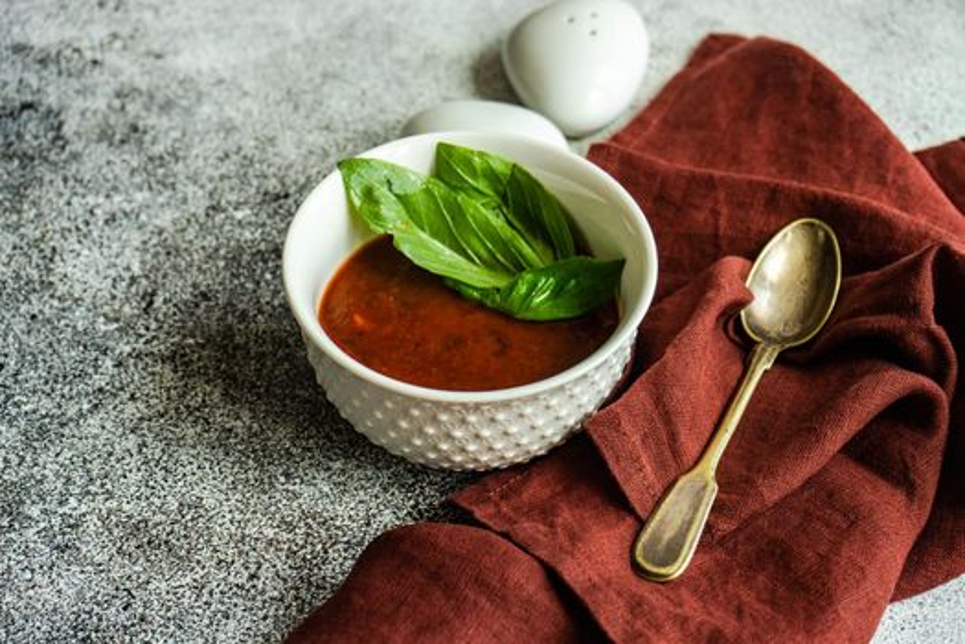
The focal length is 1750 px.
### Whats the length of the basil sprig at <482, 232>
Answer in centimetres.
Estimated 9.8 cm.

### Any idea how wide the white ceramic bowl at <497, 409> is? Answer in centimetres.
11.0 cm wide.

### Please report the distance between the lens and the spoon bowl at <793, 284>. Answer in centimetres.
I'd estimate 58.9 cm.

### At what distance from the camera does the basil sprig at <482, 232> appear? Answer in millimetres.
I'd estimate 569 mm.

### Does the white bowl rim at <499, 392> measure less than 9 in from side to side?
yes

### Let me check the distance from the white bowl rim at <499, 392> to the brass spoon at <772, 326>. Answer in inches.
Approximately 4.7 in.

